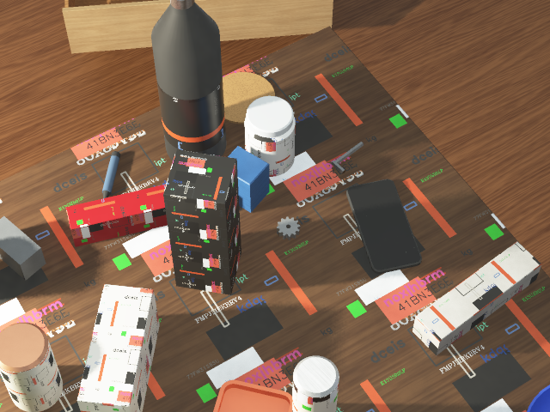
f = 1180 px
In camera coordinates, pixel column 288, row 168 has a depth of 1.67 m.
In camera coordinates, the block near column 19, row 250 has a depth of 1.56 m.
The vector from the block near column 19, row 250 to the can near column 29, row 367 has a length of 0.23 m.
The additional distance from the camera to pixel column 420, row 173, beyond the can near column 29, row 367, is 0.30 m.
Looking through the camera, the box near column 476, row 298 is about 1.51 m away.
